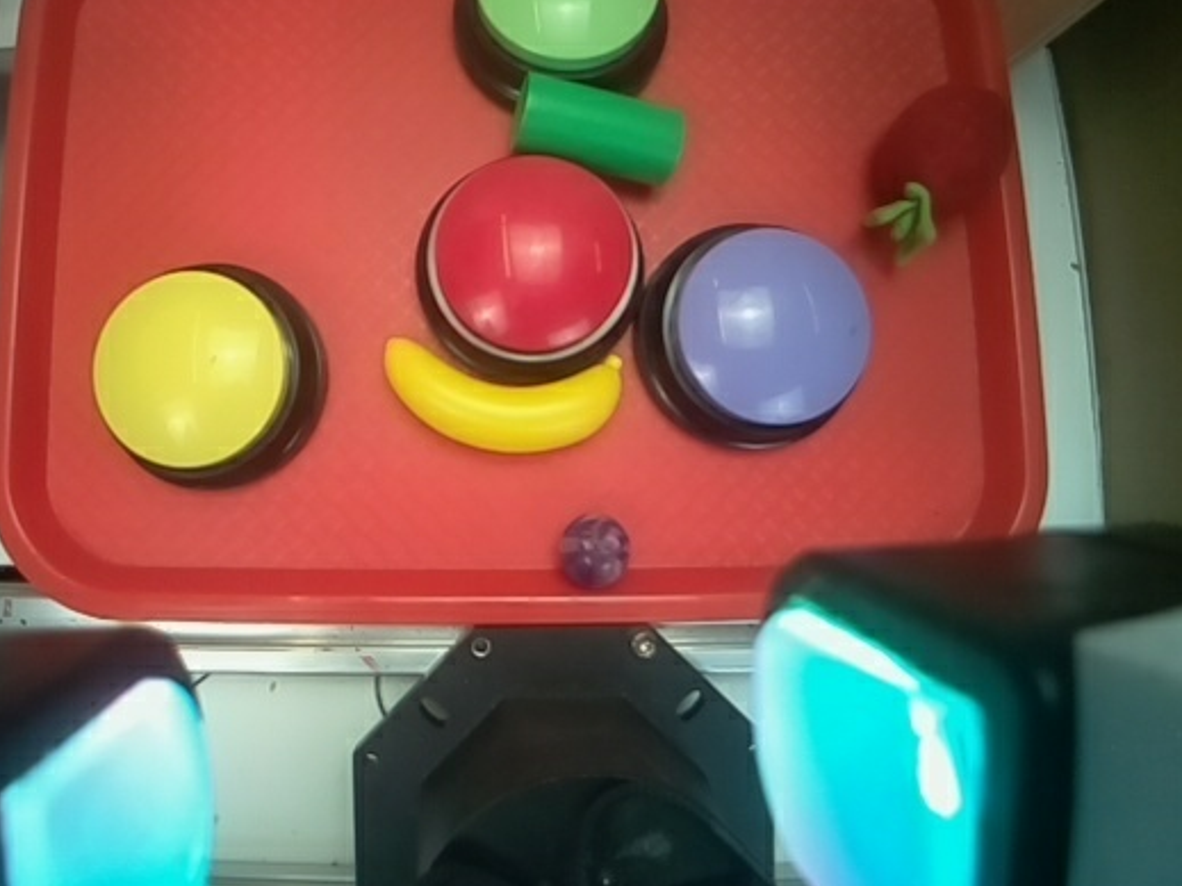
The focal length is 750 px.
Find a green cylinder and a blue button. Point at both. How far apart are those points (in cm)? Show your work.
Green cylinder: at (602, 130), depth ≈ 26.9 cm
Blue button: at (761, 324), depth ≈ 25.9 cm
Gap in the image plane ≈ 8.9 cm
Depth gap = 26.9 − 25.9 = 1.0 cm
Total distance = √(gap in the image plane² + depth gap²) = √(8.9² + 1.0²) = 9.0 cm
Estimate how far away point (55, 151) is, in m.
0.293
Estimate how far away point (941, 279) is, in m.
0.298
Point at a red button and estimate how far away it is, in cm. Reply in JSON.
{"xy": [534, 260], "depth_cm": 25.9}
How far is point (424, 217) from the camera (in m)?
0.294
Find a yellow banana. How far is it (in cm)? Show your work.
Pixel: (495, 402)
Edges: (393, 391), (615, 410)
Size in the image = √((615 − 393)² + (410 − 391)²) = 223 px
Physical size ≈ 8.1 cm
Depth = focal length × physical size ÷ size in the image = 750 × 8.1 ÷ 223 = 27.2 cm
